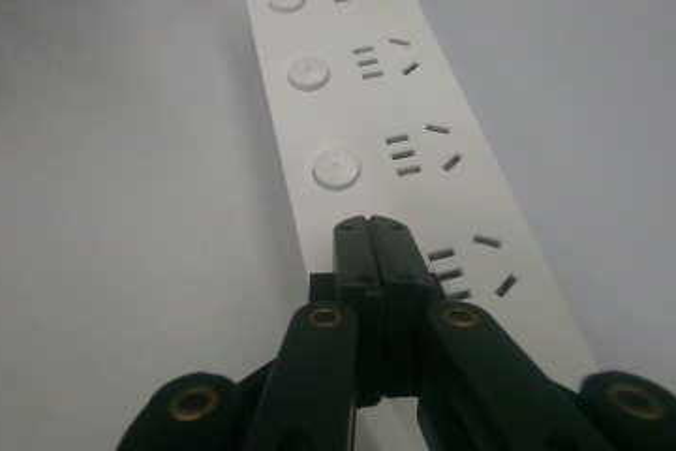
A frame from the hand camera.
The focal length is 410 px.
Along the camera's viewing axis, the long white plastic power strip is 13.3 cm out.
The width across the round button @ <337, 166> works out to 1.4 cm.
